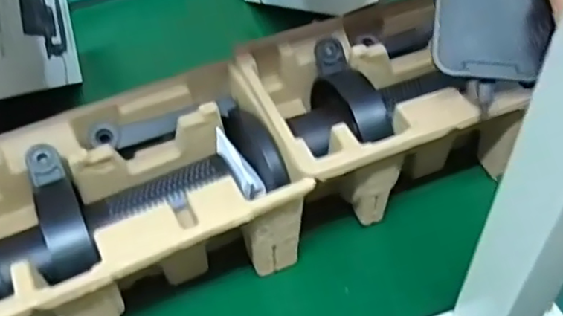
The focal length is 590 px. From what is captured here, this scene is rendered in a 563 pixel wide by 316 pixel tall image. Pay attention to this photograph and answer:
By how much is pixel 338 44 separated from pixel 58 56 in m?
0.260

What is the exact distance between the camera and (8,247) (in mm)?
390

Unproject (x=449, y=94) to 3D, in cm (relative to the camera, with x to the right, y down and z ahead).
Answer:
(12.0, -4.5, 41.9)

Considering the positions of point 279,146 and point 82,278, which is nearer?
point 82,278

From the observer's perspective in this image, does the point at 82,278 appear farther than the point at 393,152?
No

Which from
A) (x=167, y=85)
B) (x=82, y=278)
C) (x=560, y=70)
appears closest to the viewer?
(x=560, y=70)

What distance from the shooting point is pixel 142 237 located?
358 mm

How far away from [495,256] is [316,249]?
0.558 feet

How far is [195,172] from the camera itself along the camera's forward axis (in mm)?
419

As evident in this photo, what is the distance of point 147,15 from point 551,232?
526 mm

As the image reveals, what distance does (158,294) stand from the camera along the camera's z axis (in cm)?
45.4

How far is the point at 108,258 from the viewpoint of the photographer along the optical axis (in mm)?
349

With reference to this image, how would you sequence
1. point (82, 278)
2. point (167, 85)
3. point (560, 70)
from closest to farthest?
point (560, 70) < point (82, 278) < point (167, 85)

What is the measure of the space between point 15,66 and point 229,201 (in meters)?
0.196

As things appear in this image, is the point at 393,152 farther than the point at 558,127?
Yes

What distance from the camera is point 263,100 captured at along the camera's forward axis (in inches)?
16.76

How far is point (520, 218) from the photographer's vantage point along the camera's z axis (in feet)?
0.987

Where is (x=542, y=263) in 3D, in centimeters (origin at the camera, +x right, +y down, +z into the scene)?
(13.4, 5.4, 30.2)

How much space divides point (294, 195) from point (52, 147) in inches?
6.90

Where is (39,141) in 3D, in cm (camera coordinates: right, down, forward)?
(-16.9, -1.1, 41.3)

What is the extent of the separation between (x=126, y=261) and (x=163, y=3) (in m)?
0.420

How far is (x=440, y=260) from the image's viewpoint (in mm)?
471

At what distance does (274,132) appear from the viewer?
1.348ft
